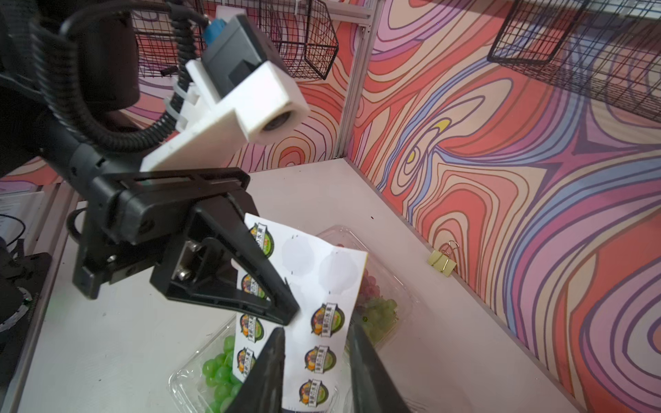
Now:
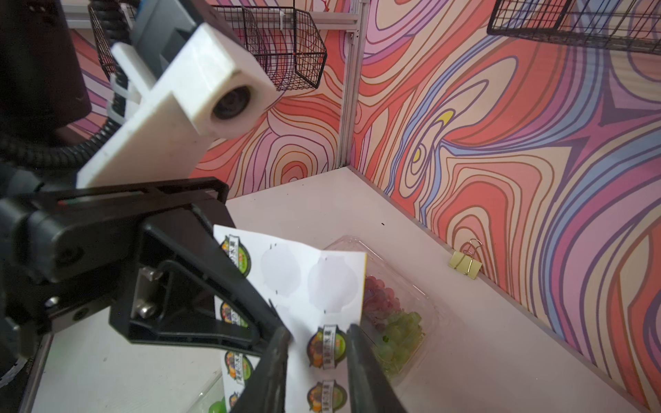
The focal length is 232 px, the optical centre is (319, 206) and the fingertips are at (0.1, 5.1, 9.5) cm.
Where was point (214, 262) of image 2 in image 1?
[245, 243]
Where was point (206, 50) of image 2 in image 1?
[267, 82]
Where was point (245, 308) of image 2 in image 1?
[265, 282]
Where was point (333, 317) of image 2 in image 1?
[335, 298]
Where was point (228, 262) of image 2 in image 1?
[255, 245]
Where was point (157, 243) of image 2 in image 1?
[202, 223]
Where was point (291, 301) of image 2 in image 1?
[303, 281]
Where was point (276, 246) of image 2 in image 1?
[297, 237]
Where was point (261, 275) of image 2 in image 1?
[280, 258]
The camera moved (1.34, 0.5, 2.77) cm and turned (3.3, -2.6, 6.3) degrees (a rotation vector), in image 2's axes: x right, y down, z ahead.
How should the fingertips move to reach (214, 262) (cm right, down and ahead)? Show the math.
In image 1: (245, 243)
Lens distortion: small
Without the rotation = (245, 243) rotated by (-3.3, 2.6, -6.3) degrees = (261, 264)
Parallax in x = 261 - 214 = 47 px
Pixels from centre = 261 - 319 = -58 px
Depth = (focal length * move right - pixels from centre * move ahead) / parallax = (232 * 1.34 - (-58) * 2.77) / 47 = (310.88 - (-160.66)) / 47 = 471.54 / 47 = 10.0 cm
Right of the camera = (x - centre x) * depth / focal length = (214 - 319) * 10.0 / 232 = -4.5 cm
Down from the camera = (y - centre y) * depth / focal length = (262 - 206) * 10.0 / 232 = 2.4 cm
Offset = (right, down, depth) - fingertips = (-4.5, 2.4, 10.0) - (0.1, 5.1, 9.5) = (-4.6, -2.7, 0.5) cm
Between the fingers? no
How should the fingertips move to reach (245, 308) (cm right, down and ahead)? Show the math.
In image 1: (265, 282)
Lens distortion: small
Without the rotation = (265, 282) rotated by (-3.3, 2.6, -6.3) degrees = (284, 301)
Parallax in x = 284 - 245 = 39 px
Pixels from centre = 284 - 319 = -35 px
Depth = (focal length * move right - pixels from centre * move ahead) / parallax = (232 * 1.34 - (-35) * 2.77) / 39 = (310.88 - (-96.95)) / 39 = 407.83 / 39 = 10.5 cm
Right of the camera ≈ -3.4 cm
Down from the camera ≈ 4.3 cm
Offset = (right, down, depth) - fingertips = (-3.4, 4.3, 10.5) - (0.1, 5.1, 9.5) = (-3.5, -0.8, 1.0) cm
Between the fingers? maybe
